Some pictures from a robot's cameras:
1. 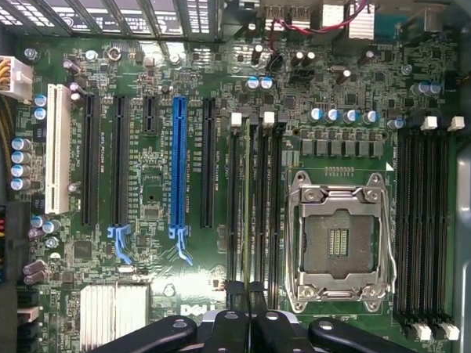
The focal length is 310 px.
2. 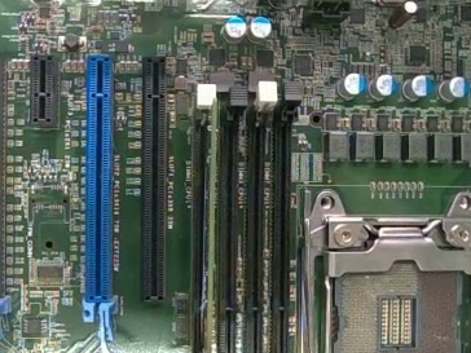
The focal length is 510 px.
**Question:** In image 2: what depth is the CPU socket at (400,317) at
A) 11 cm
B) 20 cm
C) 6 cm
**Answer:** B

